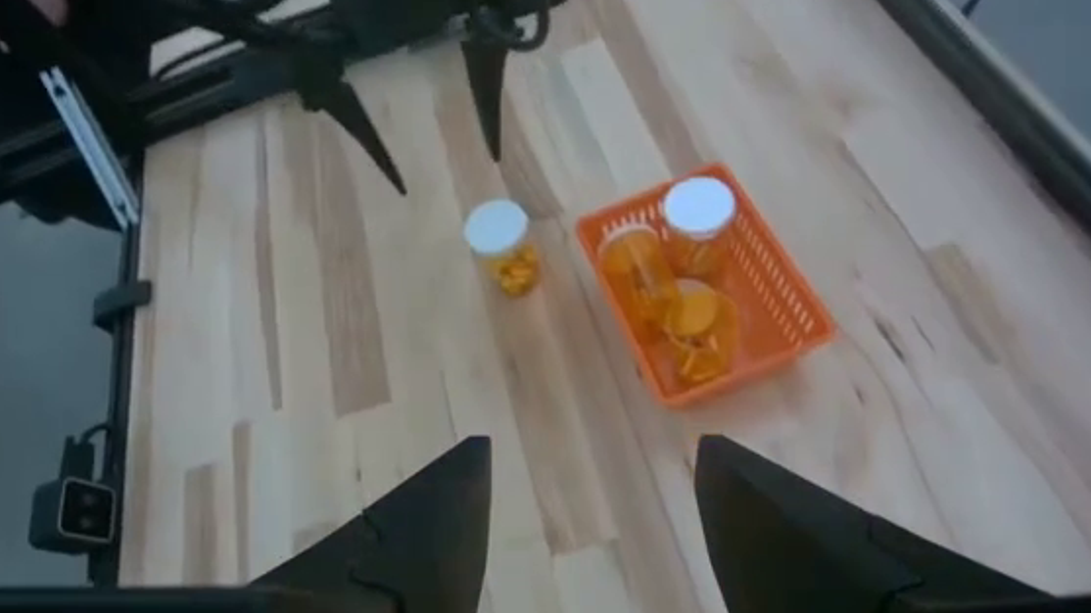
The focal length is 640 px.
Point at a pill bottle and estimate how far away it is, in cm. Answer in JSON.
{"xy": [496, 230], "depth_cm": 44.5}
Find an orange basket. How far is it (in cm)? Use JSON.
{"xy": [788, 324], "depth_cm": 41.0}
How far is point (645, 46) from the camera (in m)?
0.58
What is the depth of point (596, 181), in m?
0.53
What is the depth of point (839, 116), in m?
0.50
